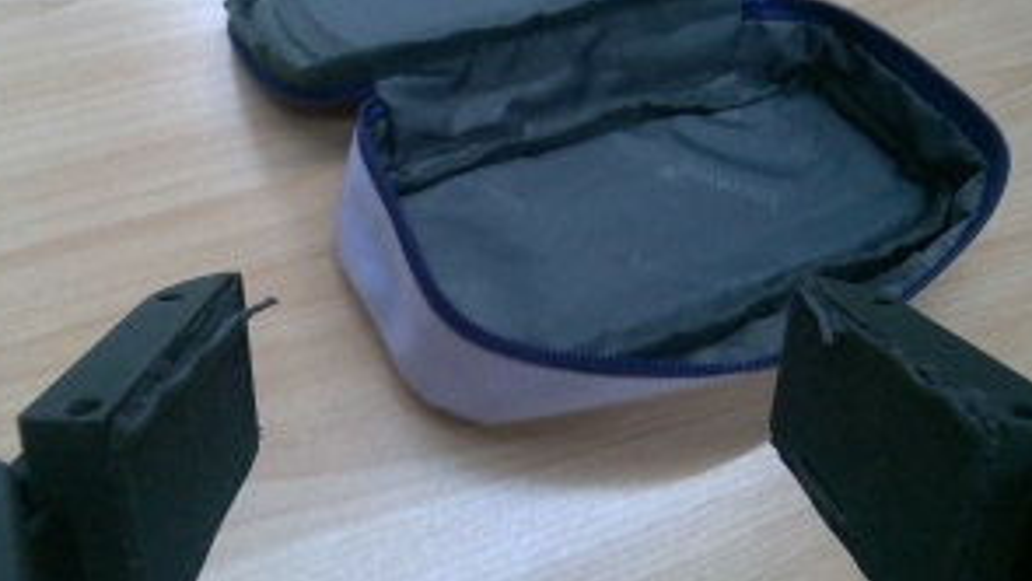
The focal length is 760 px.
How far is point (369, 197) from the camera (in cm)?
22.3
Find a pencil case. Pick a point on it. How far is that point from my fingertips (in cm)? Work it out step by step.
Where the fingertips would meet: at (536, 346), depth ≈ 11.2 cm
Pencil case: at (652, 141), depth ≈ 28.4 cm
Forward = object depth - fingertip depth = 28.4 - 11.2 = 17.2 cm
Right of the fingertips ≈ 5.9 cm
Down from the fingertips ≈ -7.4 cm
Straight-line distance = √(forward² + right² + down²) = √(17.2² + 5.9² + (-7.4)²) = 19.6 cm
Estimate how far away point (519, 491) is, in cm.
21.3
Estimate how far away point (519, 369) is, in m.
0.193
